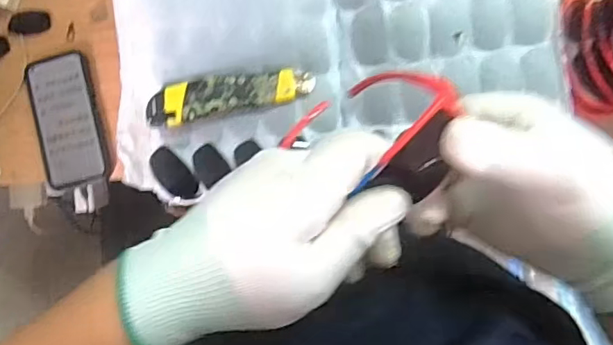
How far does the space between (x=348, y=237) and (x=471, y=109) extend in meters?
0.10

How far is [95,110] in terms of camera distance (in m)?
0.60

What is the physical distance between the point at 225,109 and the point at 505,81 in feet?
0.84

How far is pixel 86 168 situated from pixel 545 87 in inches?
19.61

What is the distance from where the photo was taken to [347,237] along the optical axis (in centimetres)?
24.1

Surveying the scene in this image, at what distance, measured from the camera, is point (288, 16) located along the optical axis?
0.48m

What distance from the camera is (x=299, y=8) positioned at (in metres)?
0.48

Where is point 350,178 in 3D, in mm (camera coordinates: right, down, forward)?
(19, 2, 235)

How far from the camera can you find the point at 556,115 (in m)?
0.28

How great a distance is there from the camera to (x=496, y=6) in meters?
0.48

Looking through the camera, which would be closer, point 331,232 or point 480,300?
point 331,232

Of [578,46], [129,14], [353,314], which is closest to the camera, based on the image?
[353,314]

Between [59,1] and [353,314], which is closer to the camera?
[353,314]

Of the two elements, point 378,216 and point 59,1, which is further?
point 59,1

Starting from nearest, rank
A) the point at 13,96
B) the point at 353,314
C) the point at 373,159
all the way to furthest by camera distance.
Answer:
the point at 373,159
the point at 353,314
the point at 13,96

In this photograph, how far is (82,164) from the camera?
595 mm

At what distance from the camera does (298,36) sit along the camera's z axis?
489mm

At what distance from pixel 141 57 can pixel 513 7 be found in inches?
13.84

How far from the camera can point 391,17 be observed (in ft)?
1.57

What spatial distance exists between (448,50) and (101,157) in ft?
1.33

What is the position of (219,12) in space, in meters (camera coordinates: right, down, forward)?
(-0.086, -0.157, 0.482)

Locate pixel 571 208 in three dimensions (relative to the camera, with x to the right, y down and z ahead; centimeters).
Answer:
(12.3, 1.6, 25.8)

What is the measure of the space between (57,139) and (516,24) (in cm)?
51.6
